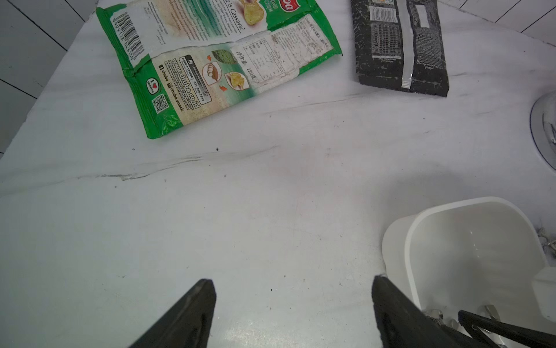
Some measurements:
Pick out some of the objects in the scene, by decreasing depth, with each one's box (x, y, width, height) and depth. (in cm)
black snack packet: [351, 0, 98, 97], 29.4 cm
white plastic container: [382, 197, 174, 137], 26.9 cm
green snack bag: [96, 0, 245, 139], 24.3 cm

